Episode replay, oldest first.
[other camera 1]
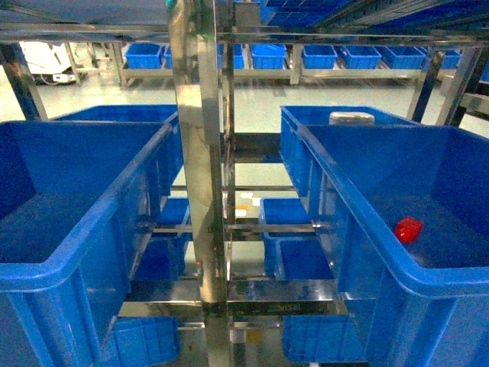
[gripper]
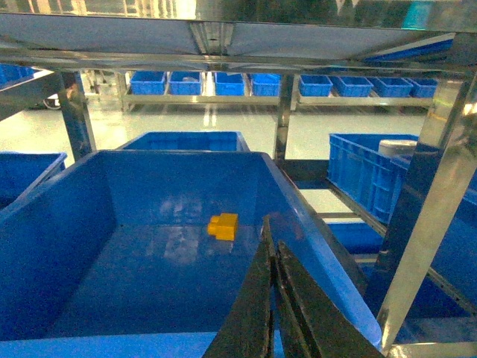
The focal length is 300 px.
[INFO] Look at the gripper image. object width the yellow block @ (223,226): 6.3 centimeters.
